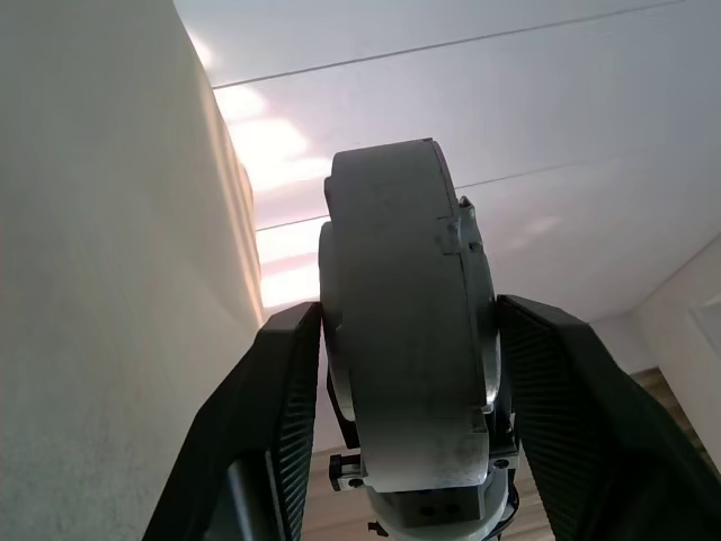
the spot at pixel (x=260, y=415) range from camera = 66 mm
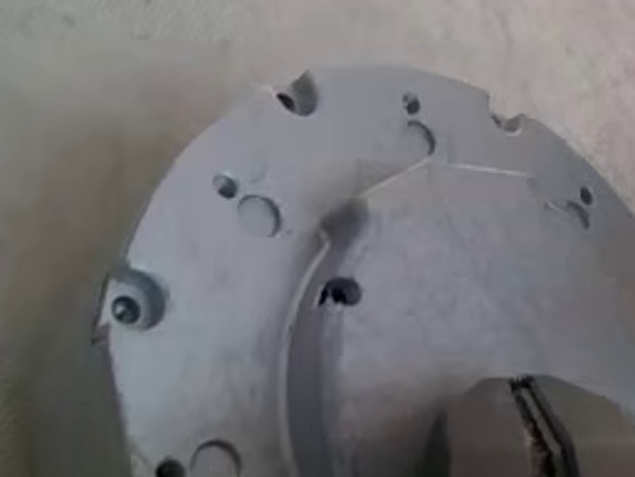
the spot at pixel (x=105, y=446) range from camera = 94 mm
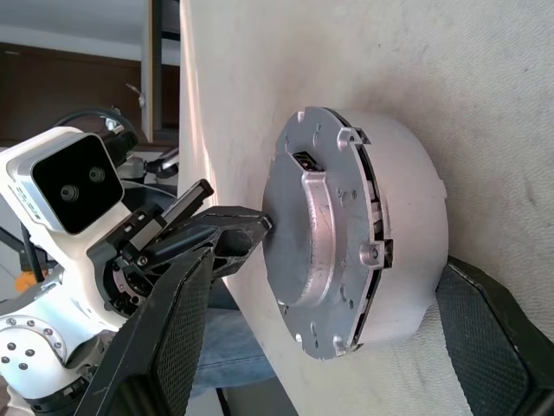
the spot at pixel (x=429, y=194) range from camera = 86 mm
